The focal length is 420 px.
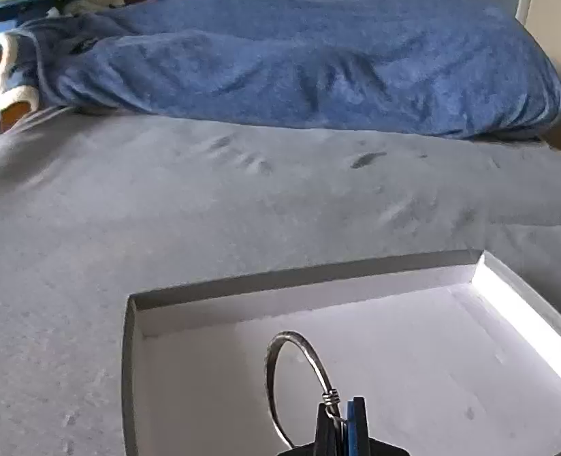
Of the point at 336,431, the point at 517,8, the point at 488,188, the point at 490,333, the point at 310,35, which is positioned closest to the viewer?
the point at 336,431

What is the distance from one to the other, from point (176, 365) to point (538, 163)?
2.853ft

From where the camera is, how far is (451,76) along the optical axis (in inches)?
35.55

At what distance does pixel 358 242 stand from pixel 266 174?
19.4 cm

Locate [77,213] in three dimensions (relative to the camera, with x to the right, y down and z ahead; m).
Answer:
(-0.234, -0.027, 0.445)

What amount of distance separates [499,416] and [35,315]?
0.346 metres

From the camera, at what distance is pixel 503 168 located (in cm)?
72.2

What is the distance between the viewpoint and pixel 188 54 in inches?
34.72

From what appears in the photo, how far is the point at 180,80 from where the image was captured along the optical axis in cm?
86.8

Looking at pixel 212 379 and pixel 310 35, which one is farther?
pixel 310 35

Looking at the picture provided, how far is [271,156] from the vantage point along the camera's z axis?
0.626m

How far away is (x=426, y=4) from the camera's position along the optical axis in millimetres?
1039

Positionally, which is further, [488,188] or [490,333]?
[488,188]

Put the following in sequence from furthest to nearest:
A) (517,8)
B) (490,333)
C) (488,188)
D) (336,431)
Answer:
(517,8) > (488,188) > (490,333) > (336,431)

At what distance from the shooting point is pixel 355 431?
94mm

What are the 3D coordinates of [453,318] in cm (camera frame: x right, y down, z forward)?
(13.4, 6.8, 30.2)

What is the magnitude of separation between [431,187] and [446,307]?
0.295 meters

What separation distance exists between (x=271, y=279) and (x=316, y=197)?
0.231m

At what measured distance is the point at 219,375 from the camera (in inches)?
9.68

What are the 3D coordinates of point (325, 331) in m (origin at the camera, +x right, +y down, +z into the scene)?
(0.031, 0.072, 0.286)

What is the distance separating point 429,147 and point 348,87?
246mm

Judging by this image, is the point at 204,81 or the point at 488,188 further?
the point at 204,81

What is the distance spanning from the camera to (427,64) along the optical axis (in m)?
0.932
